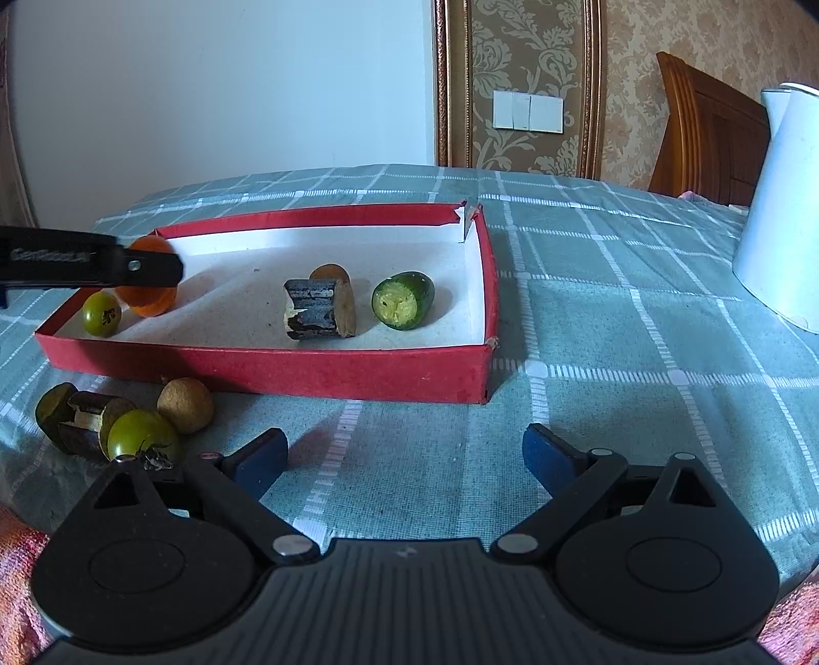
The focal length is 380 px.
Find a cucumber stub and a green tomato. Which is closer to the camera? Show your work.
Cucumber stub: pixel (402, 298), depth ≈ 20.6 cm
Green tomato: pixel (137, 430), depth ≈ 12.7 cm
Comparison: 12.7 < 20.6
Closer to the camera: green tomato
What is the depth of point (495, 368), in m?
0.195
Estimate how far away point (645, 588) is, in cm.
4.1
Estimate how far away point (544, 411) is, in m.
0.169
